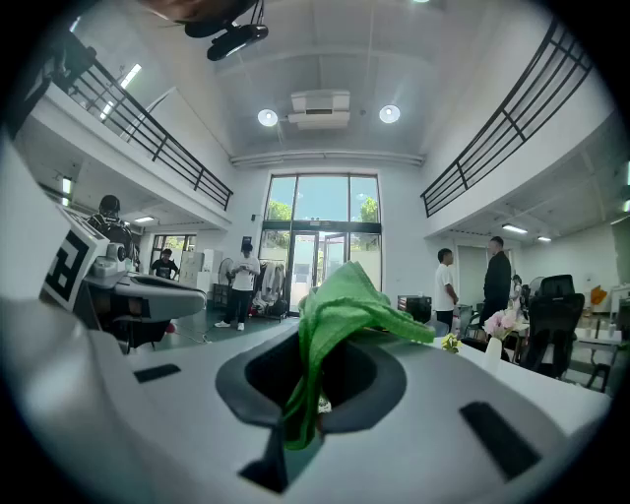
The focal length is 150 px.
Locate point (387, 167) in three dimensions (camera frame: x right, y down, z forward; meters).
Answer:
(2.300, -2.558, 3.988)

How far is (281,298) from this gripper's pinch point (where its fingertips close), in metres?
3.695

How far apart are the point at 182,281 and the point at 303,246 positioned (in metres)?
3.792

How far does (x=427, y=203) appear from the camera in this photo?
343.7 centimetres

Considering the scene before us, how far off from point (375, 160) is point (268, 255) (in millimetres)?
4378

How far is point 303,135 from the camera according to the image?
3967mm

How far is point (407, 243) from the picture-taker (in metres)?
3.521

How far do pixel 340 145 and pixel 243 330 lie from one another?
17.909 feet

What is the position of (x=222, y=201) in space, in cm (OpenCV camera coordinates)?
(-276.3, -150.6, 404.4)

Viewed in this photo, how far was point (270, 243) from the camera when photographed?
4204mm

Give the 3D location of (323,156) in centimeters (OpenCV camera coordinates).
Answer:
(30.6, -280.4, 398.5)

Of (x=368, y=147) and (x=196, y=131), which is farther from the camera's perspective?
(x=368, y=147)

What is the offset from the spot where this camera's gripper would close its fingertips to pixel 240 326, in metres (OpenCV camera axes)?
(-1.391, 1.418, 2.425)

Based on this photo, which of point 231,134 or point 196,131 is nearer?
point 196,131

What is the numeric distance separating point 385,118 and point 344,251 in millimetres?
3596

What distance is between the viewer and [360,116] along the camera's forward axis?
3.296 m

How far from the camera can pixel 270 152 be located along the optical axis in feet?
13.524

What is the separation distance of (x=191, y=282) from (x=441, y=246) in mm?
7072

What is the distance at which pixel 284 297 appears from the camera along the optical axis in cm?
372.5

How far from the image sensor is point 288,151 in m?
3.957

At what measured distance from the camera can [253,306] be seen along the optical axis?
3370mm

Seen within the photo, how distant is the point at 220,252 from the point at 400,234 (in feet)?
16.410

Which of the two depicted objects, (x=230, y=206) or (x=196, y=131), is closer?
(x=196, y=131)

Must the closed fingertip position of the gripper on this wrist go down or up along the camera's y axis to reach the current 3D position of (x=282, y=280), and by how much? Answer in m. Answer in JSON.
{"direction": "down", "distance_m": 0.684}

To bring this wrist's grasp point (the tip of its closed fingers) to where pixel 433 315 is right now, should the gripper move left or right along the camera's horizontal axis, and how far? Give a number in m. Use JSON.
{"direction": "right", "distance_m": 2.616}
